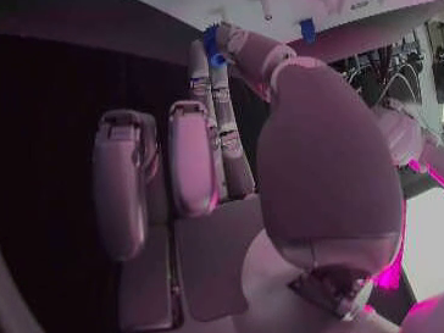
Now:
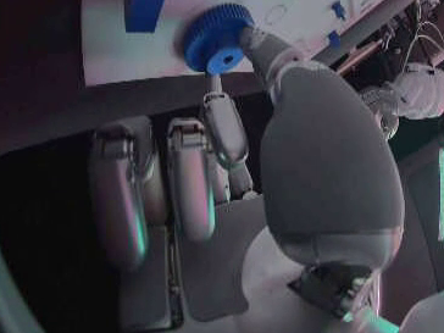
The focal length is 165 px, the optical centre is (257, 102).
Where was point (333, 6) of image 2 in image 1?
out of view
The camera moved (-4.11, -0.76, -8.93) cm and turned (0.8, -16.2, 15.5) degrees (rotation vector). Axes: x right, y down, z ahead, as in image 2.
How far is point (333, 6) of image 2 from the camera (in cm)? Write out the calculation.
Same point in image 1: out of view, so can't triangulate
Depth by eye ≈ 18.3 cm
